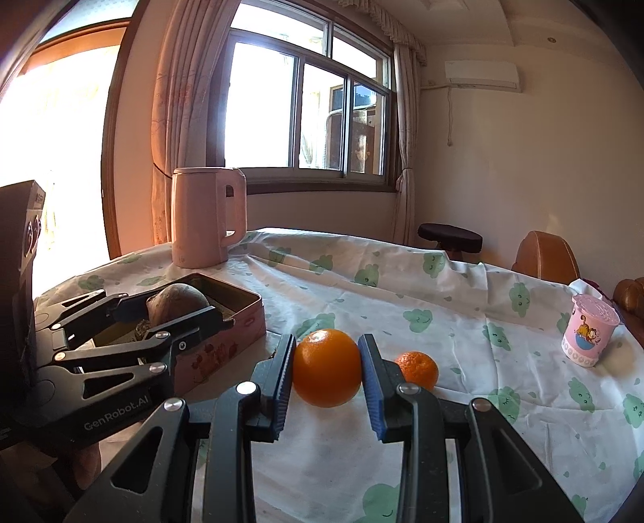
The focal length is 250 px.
Is the surface at (x=415, y=98) located more distant from the camera compared to the surface at (x=233, y=270)? True or false? -> True.
Looking at this photo, what's the depth of the surface at (x=314, y=421)? Report lengths in cm. Just the number. -> 18.2
Q: distance between the surface at (x=255, y=420) and the surface at (x=314, y=421)? Report lengths in cm. Just the number. -> 14.0
What distance is there between the surface at (x=226, y=388) and the surface at (x=415, y=98)? Report lengths in cm. Just the number. -> 267.9
Estimate depth: the surface at (x=220, y=128). Report lengths in cm. Just the number. -> 102.5
